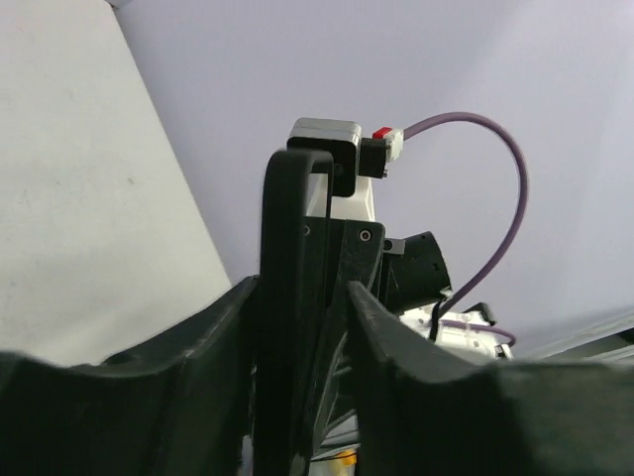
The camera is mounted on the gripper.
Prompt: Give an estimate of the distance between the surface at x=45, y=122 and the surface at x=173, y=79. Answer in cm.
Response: I'd say 38.1 cm.

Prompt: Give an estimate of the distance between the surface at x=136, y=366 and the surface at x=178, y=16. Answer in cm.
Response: I'd say 91.4 cm.

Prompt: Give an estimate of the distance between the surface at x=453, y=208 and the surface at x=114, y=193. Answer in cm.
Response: I'd say 61.6 cm.

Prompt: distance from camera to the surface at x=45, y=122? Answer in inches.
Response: Maybe 19.1 in.

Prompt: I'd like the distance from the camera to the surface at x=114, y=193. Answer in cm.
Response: Depth: 56.0 cm.

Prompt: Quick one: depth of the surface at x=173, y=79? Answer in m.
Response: It's 0.813 m away.

